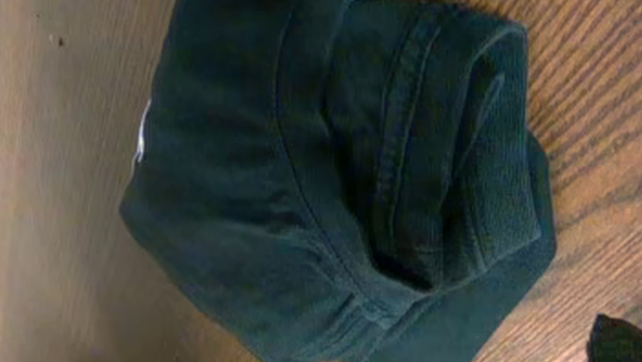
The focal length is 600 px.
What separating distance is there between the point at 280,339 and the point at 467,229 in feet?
0.30

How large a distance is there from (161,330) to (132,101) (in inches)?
5.54

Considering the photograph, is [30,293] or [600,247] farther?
[30,293]

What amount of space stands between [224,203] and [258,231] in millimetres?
18

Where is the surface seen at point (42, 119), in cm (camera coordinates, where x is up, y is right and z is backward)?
(3.6, -16.7, -33.9)

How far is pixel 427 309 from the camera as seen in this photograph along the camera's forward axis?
206mm

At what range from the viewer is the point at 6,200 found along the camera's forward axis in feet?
1.33

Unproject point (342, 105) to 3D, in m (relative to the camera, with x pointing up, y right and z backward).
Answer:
(0.024, 0.006, -0.184)

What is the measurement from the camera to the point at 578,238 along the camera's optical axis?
19.0 cm

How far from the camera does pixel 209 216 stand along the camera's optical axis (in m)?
0.23

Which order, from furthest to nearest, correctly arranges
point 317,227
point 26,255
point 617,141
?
point 26,255, point 317,227, point 617,141

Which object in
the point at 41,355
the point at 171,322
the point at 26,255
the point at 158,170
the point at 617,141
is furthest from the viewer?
the point at 41,355

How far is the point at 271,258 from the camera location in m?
0.22

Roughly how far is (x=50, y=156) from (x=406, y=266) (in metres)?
0.26

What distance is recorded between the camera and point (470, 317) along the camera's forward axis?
0.682ft

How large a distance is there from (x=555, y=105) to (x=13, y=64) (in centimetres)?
30.2

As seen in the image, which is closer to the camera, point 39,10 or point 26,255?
point 39,10

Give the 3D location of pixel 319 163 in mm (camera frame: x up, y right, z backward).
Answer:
(6, -1, -193)

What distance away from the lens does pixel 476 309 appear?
206 mm

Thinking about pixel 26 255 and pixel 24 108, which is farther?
pixel 26 255

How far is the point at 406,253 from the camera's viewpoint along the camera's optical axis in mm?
182

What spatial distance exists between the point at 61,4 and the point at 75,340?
0.25 metres

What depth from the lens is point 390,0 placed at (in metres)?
0.17
